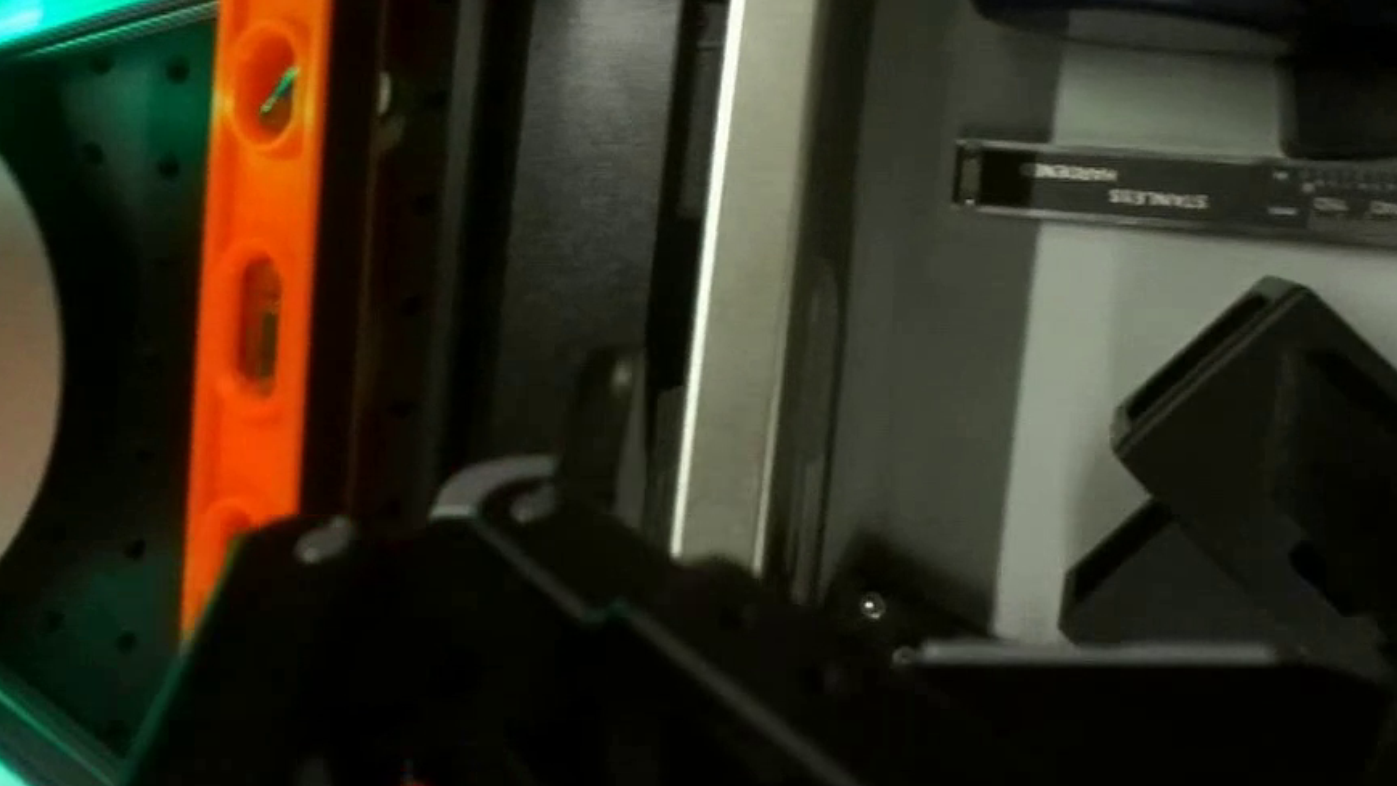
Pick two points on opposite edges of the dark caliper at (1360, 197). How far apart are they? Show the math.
Physical size ≈ 1.7 cm
Opposite edges: (1356, 246), (1363, 162)
Apparent size = √((1363 - 1356)² + (246 - 162)²) = 84 px
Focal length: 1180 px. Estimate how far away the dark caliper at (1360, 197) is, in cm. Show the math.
Distance from the camera = focal length × physical size / apparent size = 1180 × 1.7 / 84 = 23.9 cm
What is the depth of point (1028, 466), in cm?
25.9
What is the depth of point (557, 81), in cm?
28.4
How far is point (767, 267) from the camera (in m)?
0.18
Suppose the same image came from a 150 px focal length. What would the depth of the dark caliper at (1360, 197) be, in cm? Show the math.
Distance from the camera = focal length × physical size / apparent size = 150 × 1.7 / 84 = 3.0 cm
